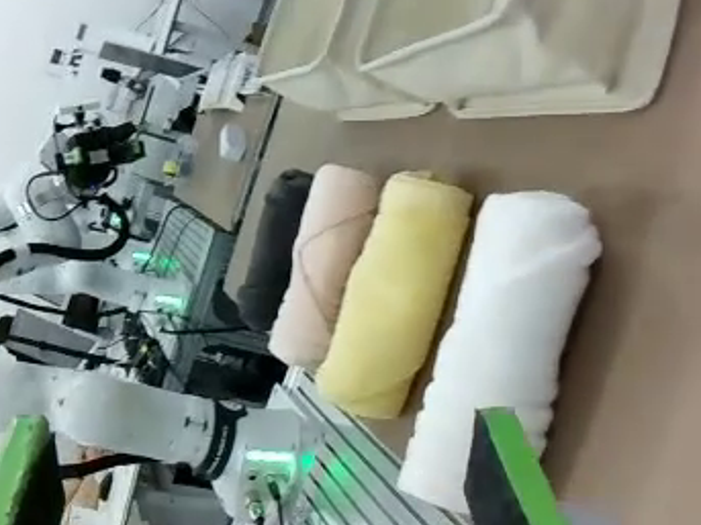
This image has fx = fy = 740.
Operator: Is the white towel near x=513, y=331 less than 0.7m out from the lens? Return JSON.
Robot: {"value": true}
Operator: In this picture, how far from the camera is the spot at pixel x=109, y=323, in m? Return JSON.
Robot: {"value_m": 2.811}
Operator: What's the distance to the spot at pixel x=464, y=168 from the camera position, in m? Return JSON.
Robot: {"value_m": 0.685}
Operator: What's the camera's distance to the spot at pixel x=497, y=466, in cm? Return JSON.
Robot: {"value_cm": 12.1}
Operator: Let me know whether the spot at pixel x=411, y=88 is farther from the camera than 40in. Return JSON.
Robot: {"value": false}
